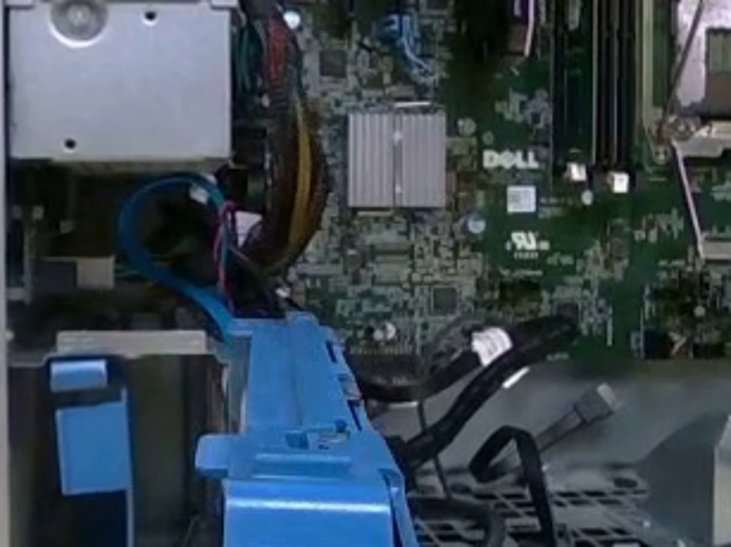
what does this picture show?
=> It's a view into an open Dell computer, with its motherboard, cabling and blue plastic drive-bay-style parts exposed.
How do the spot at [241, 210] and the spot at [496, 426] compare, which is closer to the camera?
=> The spot at [241, 210]
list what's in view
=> A green circuit board, a silver finned heatsink, blue plastic parts, bundled cables, a blue cable and a silver metal box.
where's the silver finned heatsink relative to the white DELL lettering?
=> It's on the board just to the left of the DELL lettering.
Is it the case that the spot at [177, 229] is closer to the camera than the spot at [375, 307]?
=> Yes
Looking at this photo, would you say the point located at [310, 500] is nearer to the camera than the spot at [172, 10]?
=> Yes
